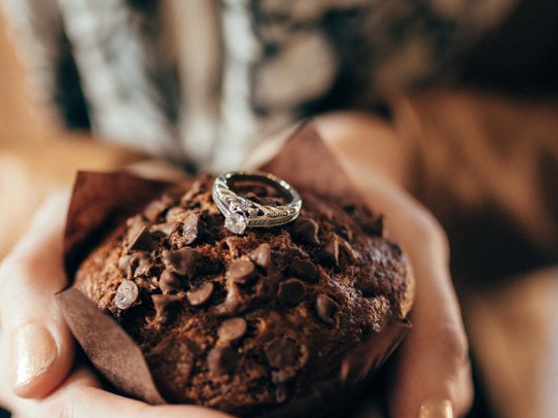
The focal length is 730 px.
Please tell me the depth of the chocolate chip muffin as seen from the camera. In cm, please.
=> Around 16.1 cm.
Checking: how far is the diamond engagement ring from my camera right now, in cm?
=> Close to 16.4 cm.
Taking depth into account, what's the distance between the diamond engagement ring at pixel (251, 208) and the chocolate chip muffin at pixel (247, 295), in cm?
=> Around 2.0 cm, point to point.
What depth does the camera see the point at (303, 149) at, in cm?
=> Its depth is about 19.5 cm.
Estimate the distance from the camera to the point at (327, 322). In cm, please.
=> Close to 16.1 cm.
